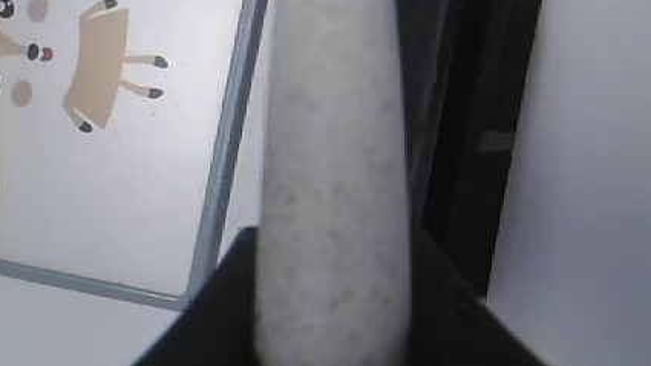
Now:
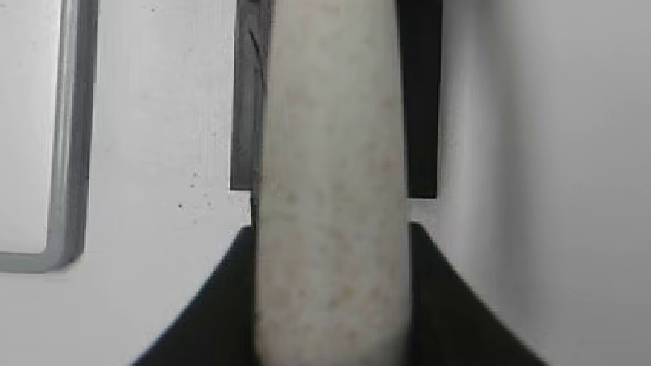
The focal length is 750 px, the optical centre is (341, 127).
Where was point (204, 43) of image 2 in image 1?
hidden
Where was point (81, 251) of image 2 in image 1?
hidden
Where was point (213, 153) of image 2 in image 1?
hidden
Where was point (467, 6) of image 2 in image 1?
[535, 150]
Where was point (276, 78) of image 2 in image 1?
moved
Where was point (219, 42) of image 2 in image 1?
hidden
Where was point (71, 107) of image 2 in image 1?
[219, 188]
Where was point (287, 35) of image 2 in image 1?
moved
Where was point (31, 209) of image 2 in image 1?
[179, 260]
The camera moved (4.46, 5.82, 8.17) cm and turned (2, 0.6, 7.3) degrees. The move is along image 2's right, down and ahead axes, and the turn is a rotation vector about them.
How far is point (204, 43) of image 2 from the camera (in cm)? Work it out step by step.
Match in image 1: hidden, so can't triangulate
Depth ~ 29.2 cm
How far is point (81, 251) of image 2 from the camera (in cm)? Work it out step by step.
Match in image 1: hidden, so can't triangulate
Depth ~ 29.5 cm
